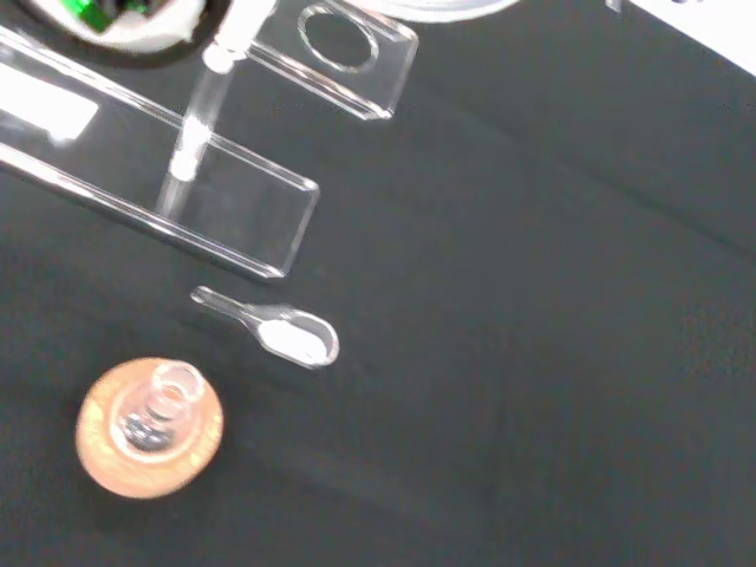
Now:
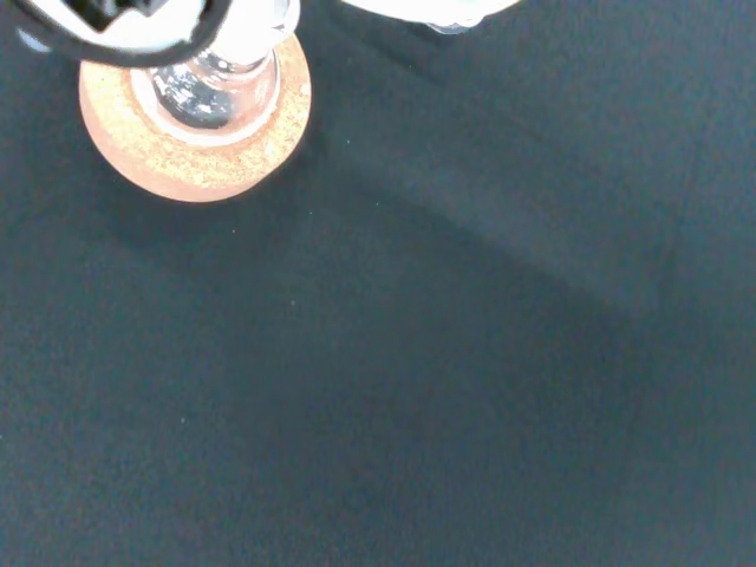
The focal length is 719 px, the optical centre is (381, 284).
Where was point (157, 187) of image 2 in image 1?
[124, 491]
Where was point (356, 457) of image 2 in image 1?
out of view
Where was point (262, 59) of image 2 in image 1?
[187, 406]
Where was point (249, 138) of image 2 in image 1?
[182, 453]
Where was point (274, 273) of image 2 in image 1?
[202, 541]
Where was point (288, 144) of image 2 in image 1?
[207, 453]
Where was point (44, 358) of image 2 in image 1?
out of view
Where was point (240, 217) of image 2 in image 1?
[179, 505]
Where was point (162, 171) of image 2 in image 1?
[127, 481]
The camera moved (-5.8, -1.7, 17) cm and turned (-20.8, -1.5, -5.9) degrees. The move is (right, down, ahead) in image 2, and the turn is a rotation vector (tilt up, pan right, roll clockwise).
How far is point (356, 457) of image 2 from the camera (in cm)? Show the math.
Same point in image 1: out of view, so can't triangulate
Depth ≈ 29.3 cm
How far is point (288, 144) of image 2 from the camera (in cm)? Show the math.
Same point in image 1: (207, 453)
Lens distortion: small
Without the rotation = (207, 453) rotated by (20.8, 1.5, 5.9) degrees = (227, 171)
Shift in x = 227 − 288 = -61 px
Pixels from centre = 227 − 381 = -154 px
Depth = (focal length × move right − pixels from centre × move ahead) ÷ shift = (719 × (-5.8) − (-154) × 17) ÷ (-61) = (-4170.2 − (-2618)) ÷ (-61) = -1552.2 ÷ (-61) = 25.4 cm
